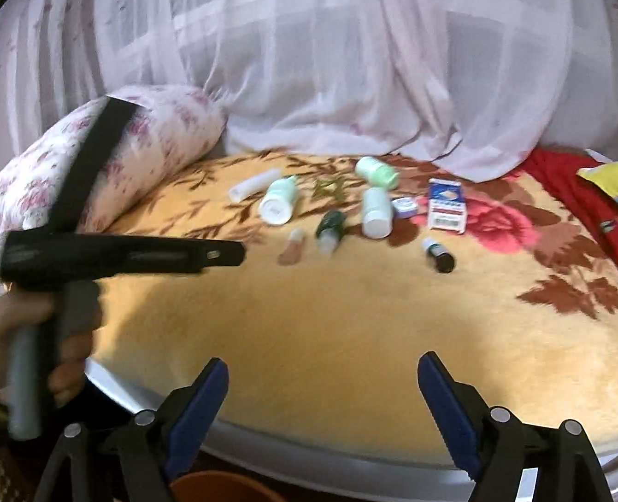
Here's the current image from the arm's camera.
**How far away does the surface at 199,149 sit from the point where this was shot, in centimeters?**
70.8 centimeters.

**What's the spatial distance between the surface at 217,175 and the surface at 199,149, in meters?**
0.142 meters.

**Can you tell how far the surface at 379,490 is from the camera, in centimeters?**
31.4 centimeters.

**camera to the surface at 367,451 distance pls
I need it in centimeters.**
14.3 centimeters.

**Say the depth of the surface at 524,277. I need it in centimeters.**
23.6 centimeters.

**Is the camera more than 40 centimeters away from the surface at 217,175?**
Yep.

